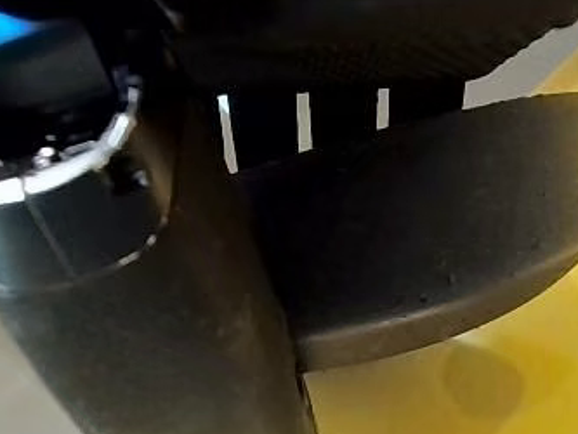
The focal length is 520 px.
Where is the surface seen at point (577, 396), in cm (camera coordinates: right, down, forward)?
(7.4, 4.6, 12.9)

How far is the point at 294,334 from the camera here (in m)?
0.071

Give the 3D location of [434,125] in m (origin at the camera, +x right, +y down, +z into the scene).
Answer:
(0.020, -0.013, 0.075)

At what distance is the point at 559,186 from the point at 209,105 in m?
0.053

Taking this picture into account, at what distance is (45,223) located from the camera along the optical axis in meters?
0.051

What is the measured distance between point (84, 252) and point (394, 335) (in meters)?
0.044

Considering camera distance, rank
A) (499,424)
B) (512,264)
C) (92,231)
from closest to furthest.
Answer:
(92,231) → (512,264) → (499,424)

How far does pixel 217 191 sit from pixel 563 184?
0.052m

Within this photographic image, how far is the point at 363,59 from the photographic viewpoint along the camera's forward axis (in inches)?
2.65

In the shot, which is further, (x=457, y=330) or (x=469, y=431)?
(x=469, y=431)

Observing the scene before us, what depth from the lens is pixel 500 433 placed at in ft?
0.440

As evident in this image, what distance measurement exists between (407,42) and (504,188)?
0.026 m

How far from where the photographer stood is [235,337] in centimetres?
6.1

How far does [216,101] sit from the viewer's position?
0.068 meters

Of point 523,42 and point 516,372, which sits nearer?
point 523,42

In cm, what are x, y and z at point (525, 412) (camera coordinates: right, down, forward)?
(6.4, 5.3, 13.5)

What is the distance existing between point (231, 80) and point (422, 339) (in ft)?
0.148

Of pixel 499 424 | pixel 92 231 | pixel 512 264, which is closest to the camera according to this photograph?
pixel 92 231

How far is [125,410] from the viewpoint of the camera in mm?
61

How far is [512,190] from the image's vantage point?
0.249 ft

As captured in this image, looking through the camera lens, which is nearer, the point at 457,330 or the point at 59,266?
the point at 59,266

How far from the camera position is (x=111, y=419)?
0.062m
